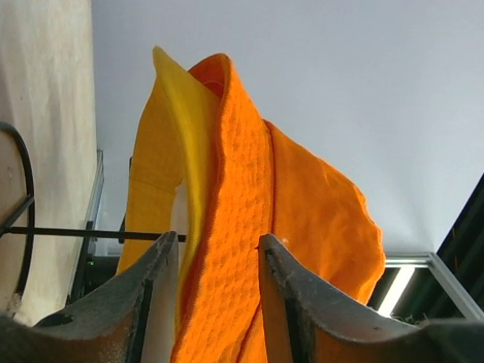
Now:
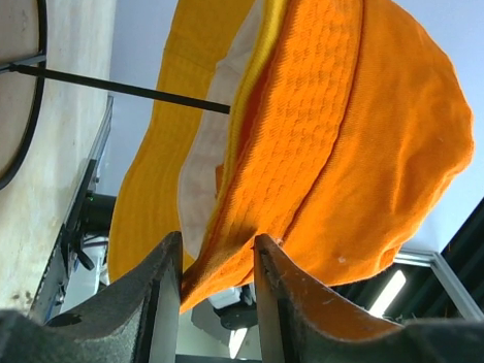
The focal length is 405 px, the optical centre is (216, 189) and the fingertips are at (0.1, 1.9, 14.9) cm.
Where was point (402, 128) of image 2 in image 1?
[318, 260]
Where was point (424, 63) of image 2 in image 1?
[331, 200]
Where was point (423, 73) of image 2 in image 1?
[331, 209]
